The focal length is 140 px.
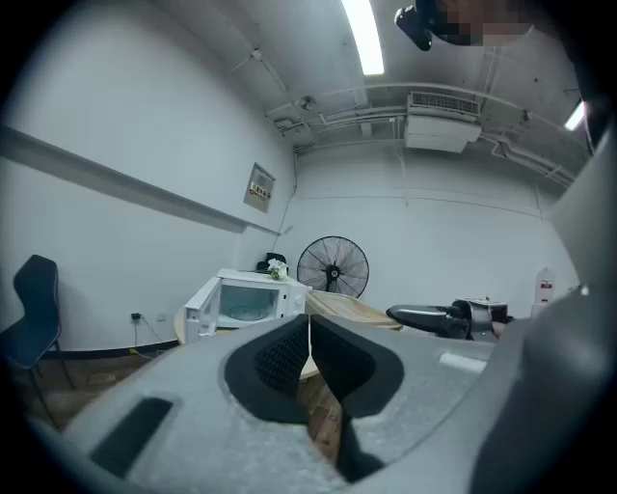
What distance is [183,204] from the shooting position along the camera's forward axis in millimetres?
1066

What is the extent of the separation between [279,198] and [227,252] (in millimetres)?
1091

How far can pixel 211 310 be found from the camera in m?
0.505

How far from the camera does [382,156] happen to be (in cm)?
189.6

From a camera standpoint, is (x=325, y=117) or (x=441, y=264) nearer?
(x=441, y=264)

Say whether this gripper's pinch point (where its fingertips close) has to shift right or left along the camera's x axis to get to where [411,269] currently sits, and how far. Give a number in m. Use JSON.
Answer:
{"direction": "right", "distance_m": 1.262}

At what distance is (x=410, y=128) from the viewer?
1.301 m

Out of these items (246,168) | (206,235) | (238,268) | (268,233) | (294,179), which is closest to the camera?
(206,235)

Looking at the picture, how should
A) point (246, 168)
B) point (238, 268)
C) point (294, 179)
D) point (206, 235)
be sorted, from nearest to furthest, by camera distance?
point (206, 235), point (246, 168), point (238, 268), point (294, 179)

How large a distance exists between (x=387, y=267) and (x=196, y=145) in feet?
7.933

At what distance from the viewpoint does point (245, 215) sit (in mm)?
1600

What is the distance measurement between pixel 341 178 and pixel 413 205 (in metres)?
1.097

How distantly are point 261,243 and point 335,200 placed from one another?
4.056 ft

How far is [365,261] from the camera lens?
1505 millimetres

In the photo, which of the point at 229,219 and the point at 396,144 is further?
the point at 396,144

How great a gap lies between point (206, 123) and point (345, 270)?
2046 millimetres

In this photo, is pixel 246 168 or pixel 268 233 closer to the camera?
pixel 246 168

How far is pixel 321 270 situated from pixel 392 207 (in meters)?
1.282

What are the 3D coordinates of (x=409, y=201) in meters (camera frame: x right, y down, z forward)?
(1.358, -0.589, 1.703)

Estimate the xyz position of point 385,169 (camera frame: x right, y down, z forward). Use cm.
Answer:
(112.5, -111.2, 186.8)

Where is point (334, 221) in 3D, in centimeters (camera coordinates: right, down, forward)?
(36.2, -33.3, 205.4)

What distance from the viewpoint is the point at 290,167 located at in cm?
227.4

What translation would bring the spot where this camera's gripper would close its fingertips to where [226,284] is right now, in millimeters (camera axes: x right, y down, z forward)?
(-375, 123, 476)

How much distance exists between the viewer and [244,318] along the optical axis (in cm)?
64.9

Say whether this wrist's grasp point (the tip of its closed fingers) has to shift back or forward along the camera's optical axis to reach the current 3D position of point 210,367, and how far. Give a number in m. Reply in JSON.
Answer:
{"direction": "back", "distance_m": 0.063}

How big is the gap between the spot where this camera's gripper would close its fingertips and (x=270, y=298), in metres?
0.815

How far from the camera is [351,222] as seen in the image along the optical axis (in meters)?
1.959
